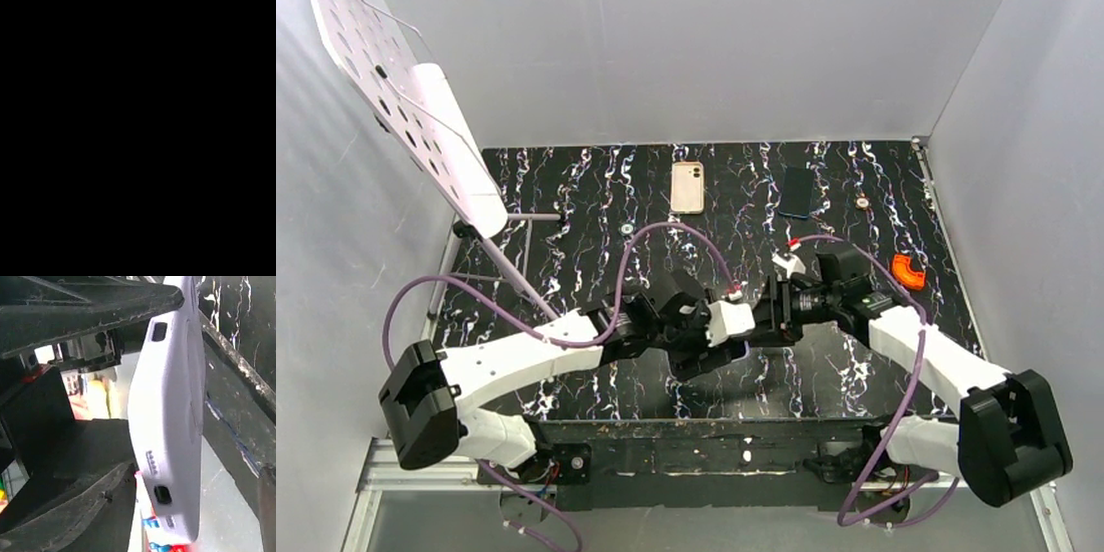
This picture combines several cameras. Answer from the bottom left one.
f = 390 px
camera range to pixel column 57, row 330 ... 15.6 cm
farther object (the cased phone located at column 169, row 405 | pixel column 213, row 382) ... pixel column 213, row 382
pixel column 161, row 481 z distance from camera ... 13.5 cm
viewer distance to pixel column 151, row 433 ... 12.9 cm
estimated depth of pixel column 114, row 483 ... 11.9 cm
